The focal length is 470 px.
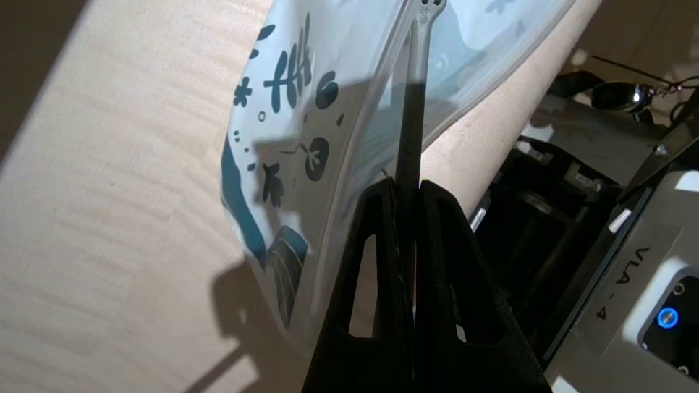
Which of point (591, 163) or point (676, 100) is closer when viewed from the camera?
point (676, 100)

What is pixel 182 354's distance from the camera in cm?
22.9

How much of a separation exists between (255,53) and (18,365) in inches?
7.44

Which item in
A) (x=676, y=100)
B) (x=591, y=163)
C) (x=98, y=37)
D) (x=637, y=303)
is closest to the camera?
(x=98, y=37)

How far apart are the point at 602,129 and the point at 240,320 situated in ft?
2.281

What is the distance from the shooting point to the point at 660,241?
0.311m

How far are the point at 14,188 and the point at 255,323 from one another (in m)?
0.129

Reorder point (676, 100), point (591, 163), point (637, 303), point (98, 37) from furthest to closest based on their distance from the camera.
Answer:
point (591, 163), point (676, 100), point (637, 303), point (98, 37)

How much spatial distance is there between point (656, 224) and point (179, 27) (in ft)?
1.076

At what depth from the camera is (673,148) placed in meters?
0.353

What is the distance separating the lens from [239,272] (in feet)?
0.745

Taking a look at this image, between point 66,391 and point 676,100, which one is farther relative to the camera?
point 676,100

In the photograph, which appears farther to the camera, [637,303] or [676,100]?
[676,100]

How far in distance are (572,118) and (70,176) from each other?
27.71 inches

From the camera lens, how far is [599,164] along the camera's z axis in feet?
2.289

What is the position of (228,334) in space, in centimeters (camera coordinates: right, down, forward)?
(-5.9, 6.7, 22.9)

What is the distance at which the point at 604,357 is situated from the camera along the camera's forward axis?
11.92 inches

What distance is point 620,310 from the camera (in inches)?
12.25

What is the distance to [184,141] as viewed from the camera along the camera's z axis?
8.72 inches

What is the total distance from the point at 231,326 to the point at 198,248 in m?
0.041

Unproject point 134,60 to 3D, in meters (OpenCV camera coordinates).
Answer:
(-0.097, -0.062, 0.217)

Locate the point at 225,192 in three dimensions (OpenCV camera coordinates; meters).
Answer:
(-0.058, -0.002, 0.223)

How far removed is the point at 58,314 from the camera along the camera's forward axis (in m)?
0.227
